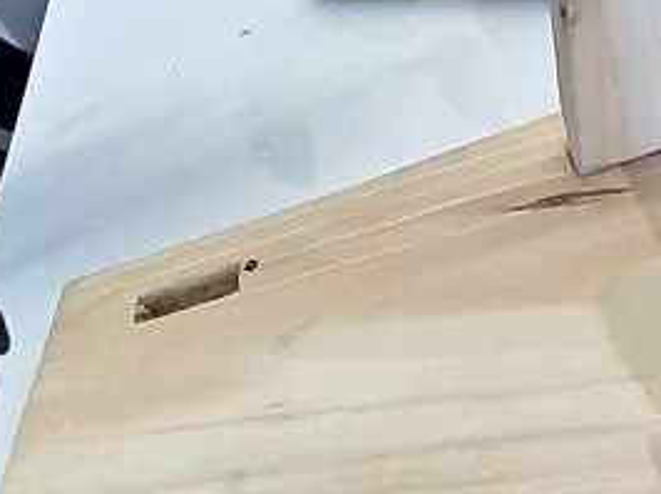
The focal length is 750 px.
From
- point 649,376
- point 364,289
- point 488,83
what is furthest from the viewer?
point 488,83

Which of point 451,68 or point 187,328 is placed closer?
point 187,328

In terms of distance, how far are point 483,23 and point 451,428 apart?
0.22 metres

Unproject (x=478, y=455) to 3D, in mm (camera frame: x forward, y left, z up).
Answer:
(153, -31, -43)

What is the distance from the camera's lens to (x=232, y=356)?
0.20m

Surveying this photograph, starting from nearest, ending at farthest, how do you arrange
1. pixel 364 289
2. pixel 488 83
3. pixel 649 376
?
pixel 649 376
pixel 364 289
pixel 488 83

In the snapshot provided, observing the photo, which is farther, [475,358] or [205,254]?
[205,254]

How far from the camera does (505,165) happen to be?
214 mm

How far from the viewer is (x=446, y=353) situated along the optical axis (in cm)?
17.5

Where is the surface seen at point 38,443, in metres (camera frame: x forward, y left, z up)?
(0.207, 0.080, -0.054)

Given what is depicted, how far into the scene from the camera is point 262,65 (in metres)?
0.39

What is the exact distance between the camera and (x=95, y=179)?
38.1 centimetres

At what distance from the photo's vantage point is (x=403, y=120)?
308mm

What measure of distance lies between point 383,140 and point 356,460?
0.17 metres

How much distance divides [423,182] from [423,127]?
0.08 metres

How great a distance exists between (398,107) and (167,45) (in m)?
0.19

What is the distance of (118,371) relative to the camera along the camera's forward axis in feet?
0.70

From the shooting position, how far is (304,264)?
21.6cm

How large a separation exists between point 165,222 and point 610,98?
0.668ft

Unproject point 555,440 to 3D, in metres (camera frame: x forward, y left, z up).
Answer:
(0.149, -0.045, -0.039)

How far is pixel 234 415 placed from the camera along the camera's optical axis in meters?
0.19

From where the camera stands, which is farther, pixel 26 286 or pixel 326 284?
pixel 26 286

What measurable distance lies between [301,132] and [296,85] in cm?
4.0
